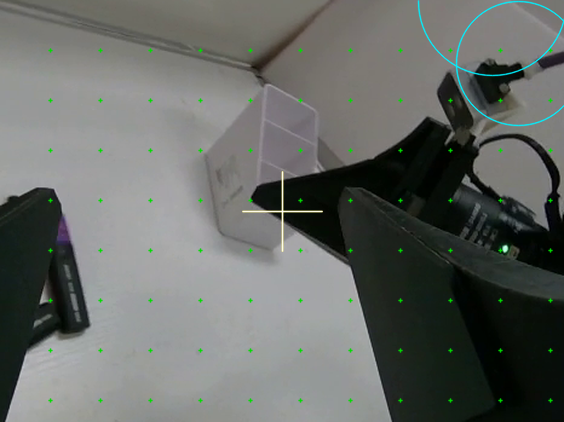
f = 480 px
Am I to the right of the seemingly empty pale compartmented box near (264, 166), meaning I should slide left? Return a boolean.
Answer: false
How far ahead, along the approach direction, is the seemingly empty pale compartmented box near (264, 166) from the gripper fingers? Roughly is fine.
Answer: 254 mm
